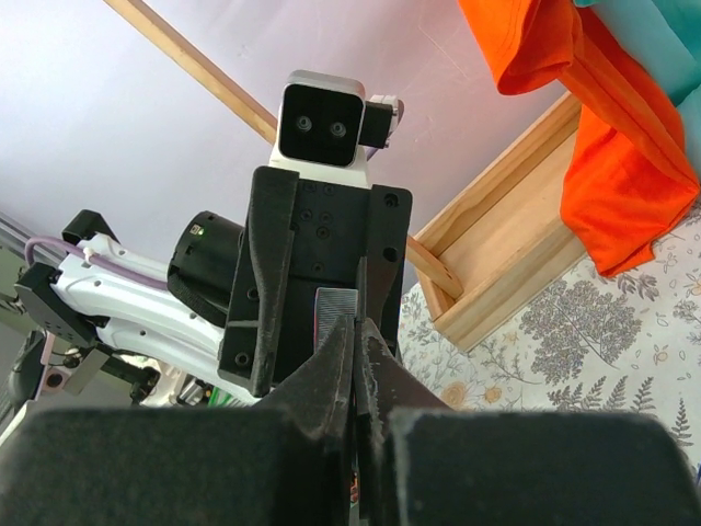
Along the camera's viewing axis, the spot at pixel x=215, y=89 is 50 centimetres out.
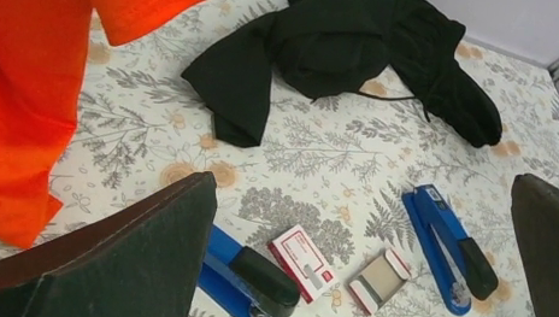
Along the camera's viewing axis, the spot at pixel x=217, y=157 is 55 centimetres out.
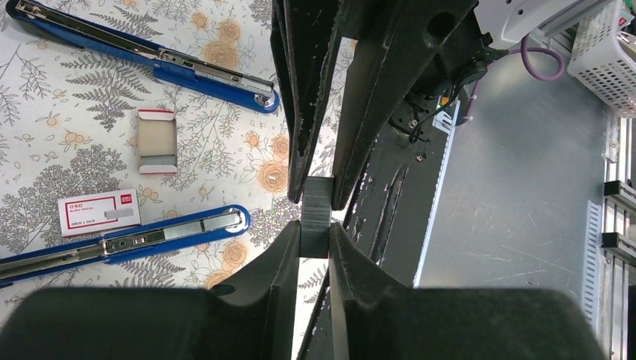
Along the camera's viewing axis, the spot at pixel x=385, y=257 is 44 centimetres out.
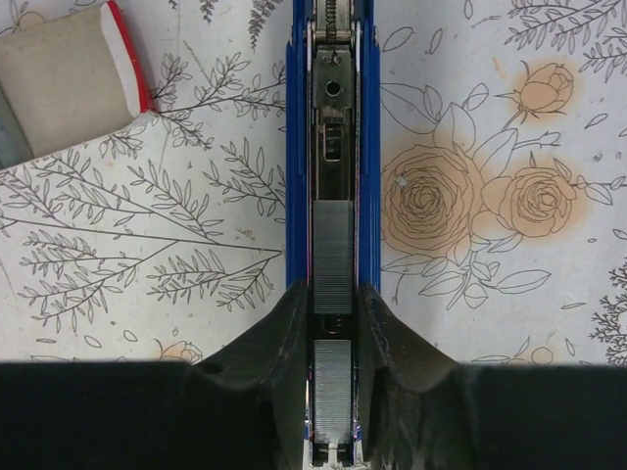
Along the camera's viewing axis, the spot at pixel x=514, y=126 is 15 centimetres out.
